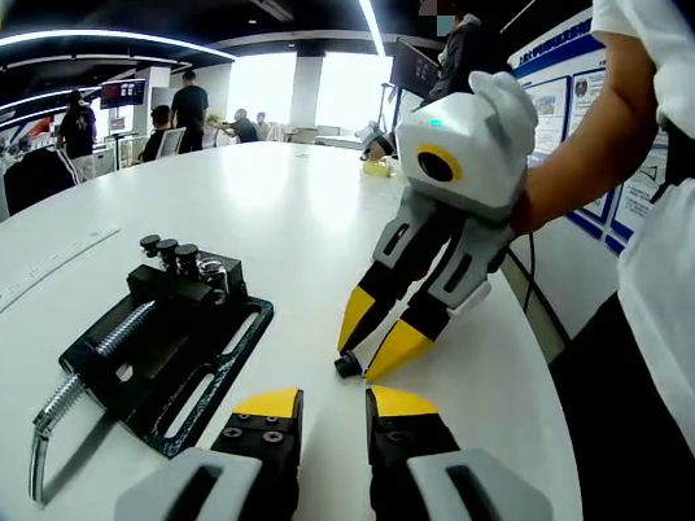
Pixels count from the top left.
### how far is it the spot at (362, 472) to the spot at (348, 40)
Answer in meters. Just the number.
5.76

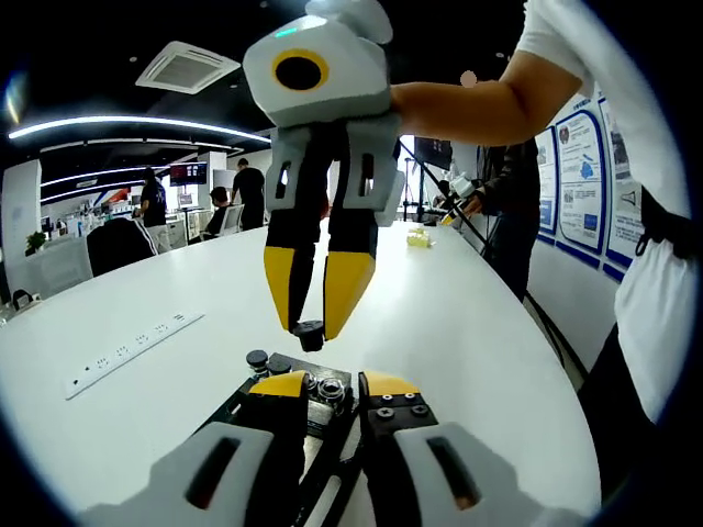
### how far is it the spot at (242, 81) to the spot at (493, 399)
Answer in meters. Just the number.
4.22

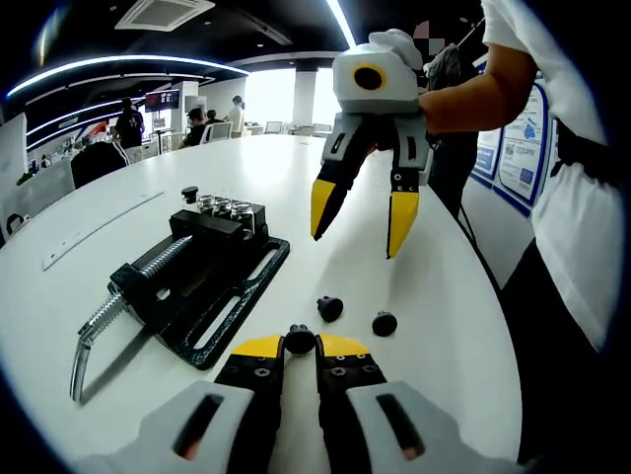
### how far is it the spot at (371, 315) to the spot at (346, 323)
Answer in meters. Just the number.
0.02

